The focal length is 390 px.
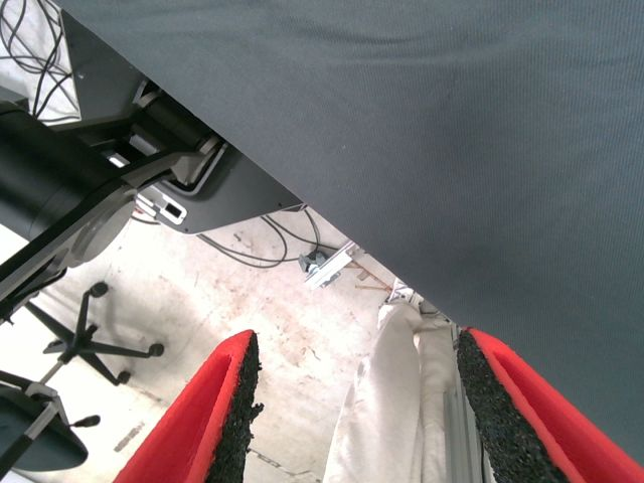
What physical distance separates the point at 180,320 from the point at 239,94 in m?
1.891

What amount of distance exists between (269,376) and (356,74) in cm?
202.4

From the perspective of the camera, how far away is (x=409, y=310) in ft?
4.385

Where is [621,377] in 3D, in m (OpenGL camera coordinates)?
(0.178, -0.078, -0.230)

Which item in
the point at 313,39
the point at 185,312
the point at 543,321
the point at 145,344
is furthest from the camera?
the point at 145,344

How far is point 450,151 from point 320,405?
2.110 m

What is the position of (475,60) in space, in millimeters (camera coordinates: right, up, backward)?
(61, 76, -155)

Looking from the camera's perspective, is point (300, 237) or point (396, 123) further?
point (300, 237)

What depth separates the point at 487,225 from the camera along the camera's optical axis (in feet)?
0.638

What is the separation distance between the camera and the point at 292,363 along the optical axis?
191.8cm

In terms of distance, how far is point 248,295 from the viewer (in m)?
1.693

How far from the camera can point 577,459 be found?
0.062 meters

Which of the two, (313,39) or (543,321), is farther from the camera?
(543,321)

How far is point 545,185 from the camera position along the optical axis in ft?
0.582

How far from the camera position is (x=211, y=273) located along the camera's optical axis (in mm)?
1659

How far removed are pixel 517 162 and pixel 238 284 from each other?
1.566 m

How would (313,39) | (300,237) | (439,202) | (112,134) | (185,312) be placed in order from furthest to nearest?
(185,312) → (300,237) → (112,134) → (439,202) → (313,39)

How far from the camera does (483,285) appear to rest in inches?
8.44

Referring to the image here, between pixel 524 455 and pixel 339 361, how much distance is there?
1.838 meters

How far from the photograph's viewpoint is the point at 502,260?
0.203m

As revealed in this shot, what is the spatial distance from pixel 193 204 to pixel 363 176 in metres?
0.844

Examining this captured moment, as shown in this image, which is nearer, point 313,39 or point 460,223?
point 313,39

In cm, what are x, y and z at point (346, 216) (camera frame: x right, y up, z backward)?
(1.2, 1.7, -20.9)
